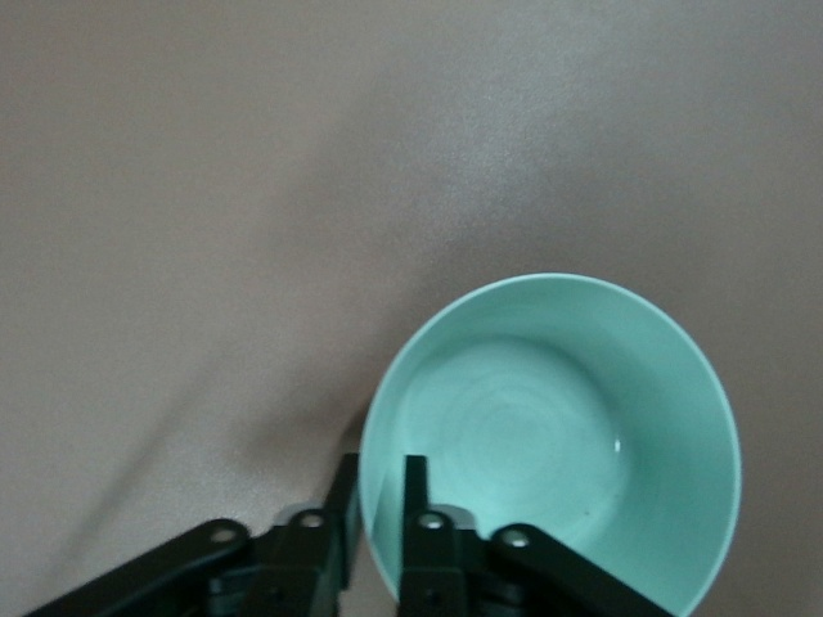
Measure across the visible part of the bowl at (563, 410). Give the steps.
Actual size: about 11.1 cm
Edge pixels: (365, 428), (738, 452)
Size in pixels = sqrt((738 - 365)^2 + (452 - 428)^2) = 374 px
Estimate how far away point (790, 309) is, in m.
0.21
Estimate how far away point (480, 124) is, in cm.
20.2
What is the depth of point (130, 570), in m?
0.10
